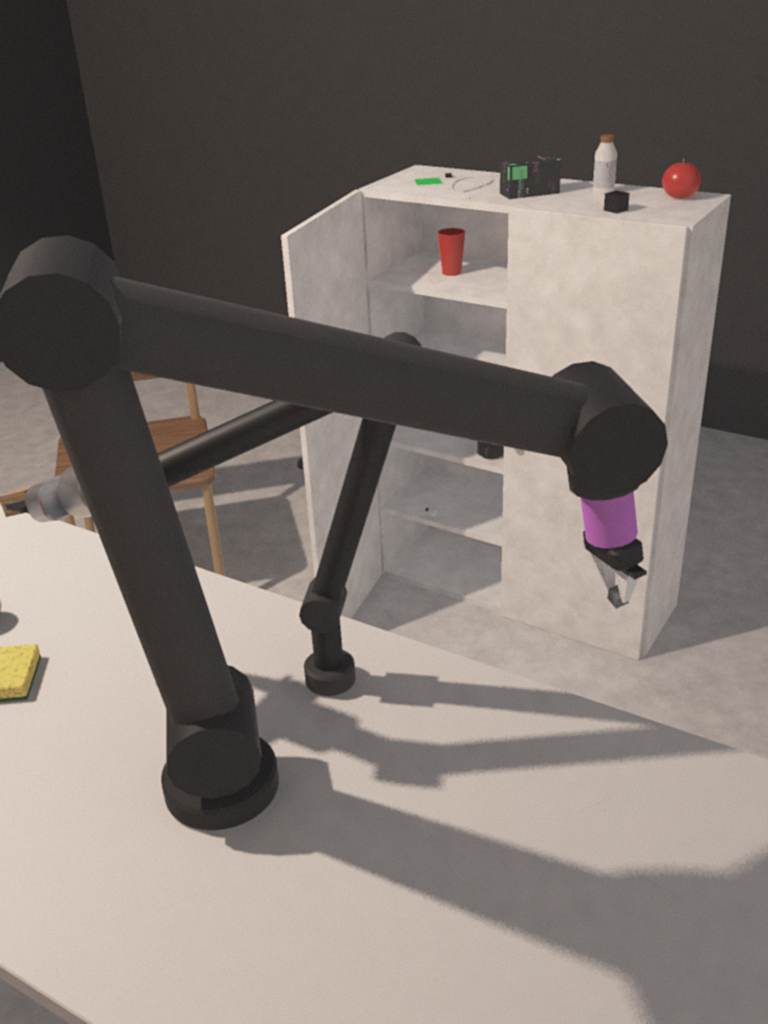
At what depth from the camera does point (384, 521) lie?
9.994 feet

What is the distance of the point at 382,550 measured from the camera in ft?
10.124

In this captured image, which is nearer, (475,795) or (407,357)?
(407,357)

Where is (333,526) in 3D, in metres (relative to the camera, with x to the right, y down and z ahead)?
(-0.064, 0.018, 1.272)

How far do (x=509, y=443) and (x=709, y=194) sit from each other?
1.571m

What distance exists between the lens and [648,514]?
2.501 meters

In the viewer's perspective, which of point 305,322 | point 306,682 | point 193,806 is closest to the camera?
point 305,322

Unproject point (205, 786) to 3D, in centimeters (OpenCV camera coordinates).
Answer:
(-20.8, 32.0, 117.5)

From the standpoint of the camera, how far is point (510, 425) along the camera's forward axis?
1041 millimetres

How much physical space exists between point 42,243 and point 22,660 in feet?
2.386

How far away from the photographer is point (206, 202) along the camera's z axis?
185.47 inches

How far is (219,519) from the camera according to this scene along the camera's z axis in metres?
3.462

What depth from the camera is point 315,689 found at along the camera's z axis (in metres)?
1.393

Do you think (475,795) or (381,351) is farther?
(475,795)

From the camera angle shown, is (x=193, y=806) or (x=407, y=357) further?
(x=193, y=806)

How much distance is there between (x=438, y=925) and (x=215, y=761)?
1.006ft

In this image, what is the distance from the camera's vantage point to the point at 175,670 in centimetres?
110.6

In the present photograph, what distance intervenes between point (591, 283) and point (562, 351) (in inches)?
7.37

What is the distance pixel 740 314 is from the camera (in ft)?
11.864

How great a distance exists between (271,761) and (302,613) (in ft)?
0.644

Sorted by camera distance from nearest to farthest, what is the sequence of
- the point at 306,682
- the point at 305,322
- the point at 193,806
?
the point at 305,322 < the point at 193,806 < the point at 306,682

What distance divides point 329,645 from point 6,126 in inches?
157.47

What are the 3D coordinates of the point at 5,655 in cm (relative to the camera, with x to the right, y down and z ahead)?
(-55.0, 20.9, 146.5)
